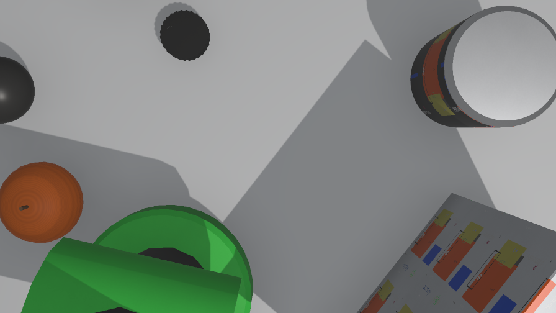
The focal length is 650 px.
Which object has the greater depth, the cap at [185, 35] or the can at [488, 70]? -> The cap
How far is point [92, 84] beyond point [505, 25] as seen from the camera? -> ~0.111 m
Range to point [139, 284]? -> ~0.352 m
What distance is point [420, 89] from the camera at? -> ~0.467 m
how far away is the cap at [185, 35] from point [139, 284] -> ~0.208 m
